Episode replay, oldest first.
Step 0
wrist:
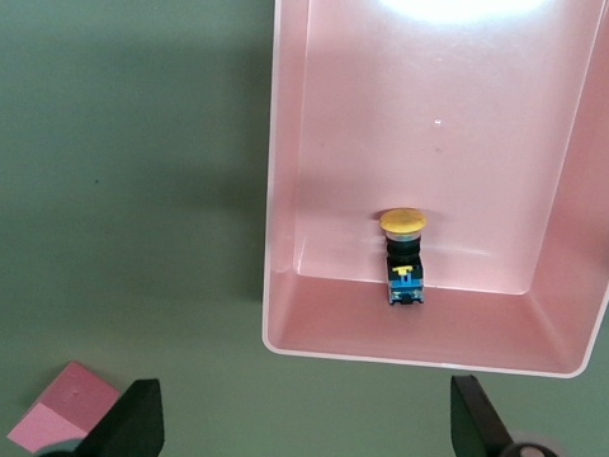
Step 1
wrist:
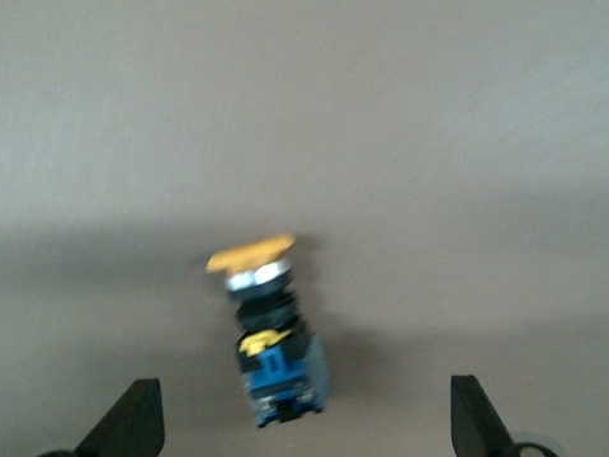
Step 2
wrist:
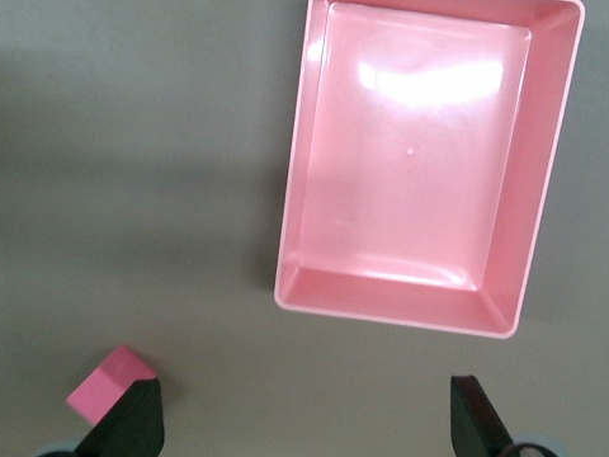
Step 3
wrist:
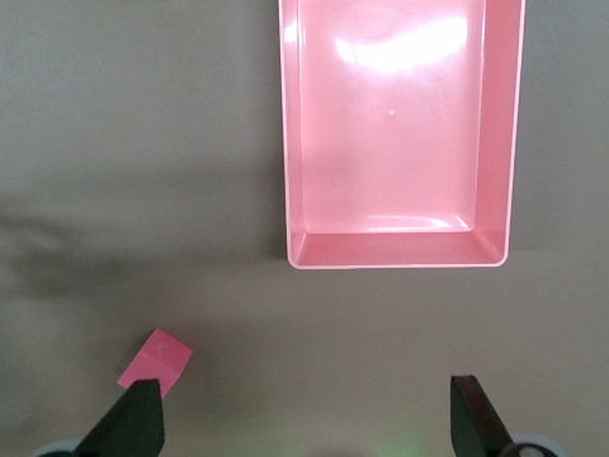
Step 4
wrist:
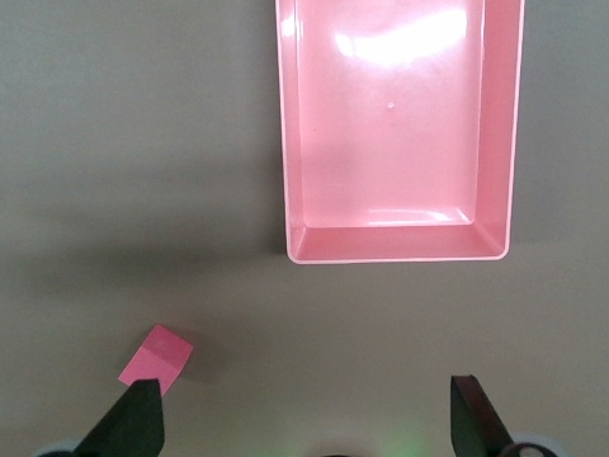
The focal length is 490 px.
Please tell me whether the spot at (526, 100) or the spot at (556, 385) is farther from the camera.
spot at (556, 385)
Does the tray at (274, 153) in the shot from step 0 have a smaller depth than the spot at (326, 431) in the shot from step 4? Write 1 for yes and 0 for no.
1
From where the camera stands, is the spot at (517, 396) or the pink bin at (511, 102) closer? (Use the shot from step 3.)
pink bin at (511, 102)
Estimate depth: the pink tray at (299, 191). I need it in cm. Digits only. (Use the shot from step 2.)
51.3
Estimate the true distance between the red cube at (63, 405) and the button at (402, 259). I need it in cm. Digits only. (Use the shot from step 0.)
34.7
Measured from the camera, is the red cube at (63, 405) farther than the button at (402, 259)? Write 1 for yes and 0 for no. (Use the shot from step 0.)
1
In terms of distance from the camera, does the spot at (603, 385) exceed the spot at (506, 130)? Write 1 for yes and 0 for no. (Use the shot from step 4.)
1
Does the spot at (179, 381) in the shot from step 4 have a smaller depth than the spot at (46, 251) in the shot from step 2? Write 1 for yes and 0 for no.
0
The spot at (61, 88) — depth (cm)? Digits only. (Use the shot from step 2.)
56.1
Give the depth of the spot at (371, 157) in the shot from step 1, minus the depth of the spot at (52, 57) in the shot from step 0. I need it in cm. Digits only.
-16.3
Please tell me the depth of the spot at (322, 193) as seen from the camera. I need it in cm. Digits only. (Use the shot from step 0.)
42.1
